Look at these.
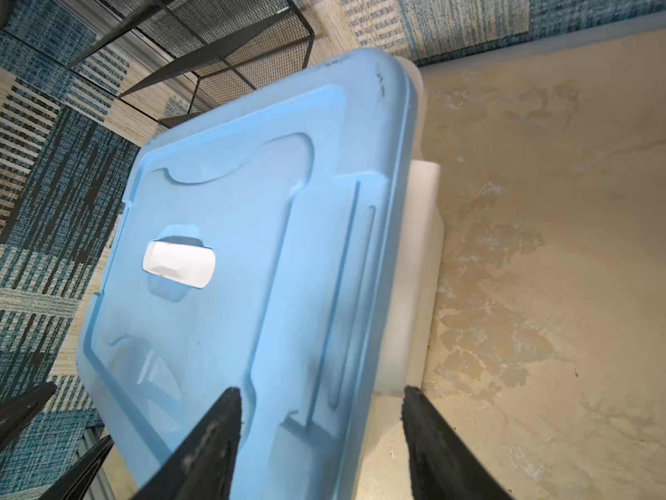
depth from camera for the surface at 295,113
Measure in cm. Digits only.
16.5
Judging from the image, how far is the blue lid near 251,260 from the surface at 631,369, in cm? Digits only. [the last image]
25.8
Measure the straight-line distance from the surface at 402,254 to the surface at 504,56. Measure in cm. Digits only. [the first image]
33.0
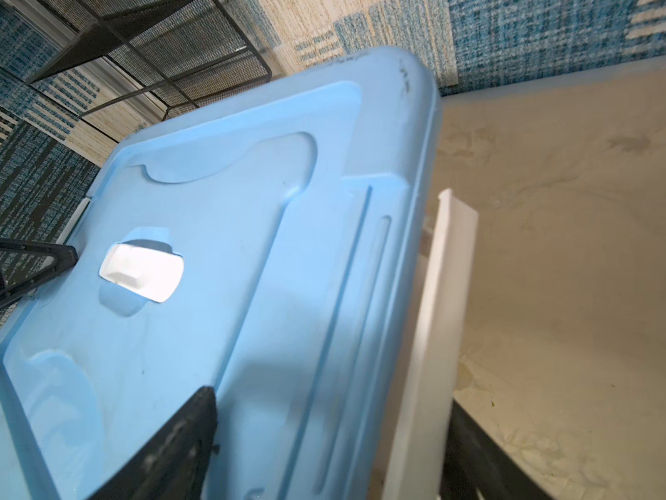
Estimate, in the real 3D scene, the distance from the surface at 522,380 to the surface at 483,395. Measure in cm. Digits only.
2.7
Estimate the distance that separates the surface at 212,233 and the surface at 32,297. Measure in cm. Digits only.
24.1
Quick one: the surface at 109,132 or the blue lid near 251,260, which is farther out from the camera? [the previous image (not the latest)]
surface at 109,132
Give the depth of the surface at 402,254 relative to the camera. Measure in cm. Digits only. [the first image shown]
12.2
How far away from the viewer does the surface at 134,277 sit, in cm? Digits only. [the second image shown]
16.8
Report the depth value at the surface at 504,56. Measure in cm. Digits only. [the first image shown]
32.2
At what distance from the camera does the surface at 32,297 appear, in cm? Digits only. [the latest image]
24.8
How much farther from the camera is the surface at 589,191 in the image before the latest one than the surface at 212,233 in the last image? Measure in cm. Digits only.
9.3
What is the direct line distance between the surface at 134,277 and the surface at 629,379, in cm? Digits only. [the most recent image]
30.3
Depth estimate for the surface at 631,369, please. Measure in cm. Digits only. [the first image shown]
19.7
